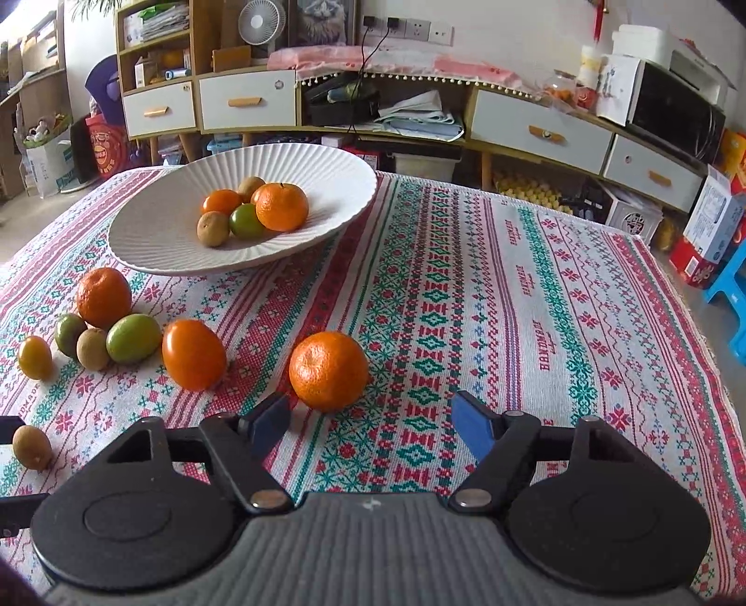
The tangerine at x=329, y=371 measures 3.6 cm across.
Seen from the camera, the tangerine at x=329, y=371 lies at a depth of 14.5 cm.
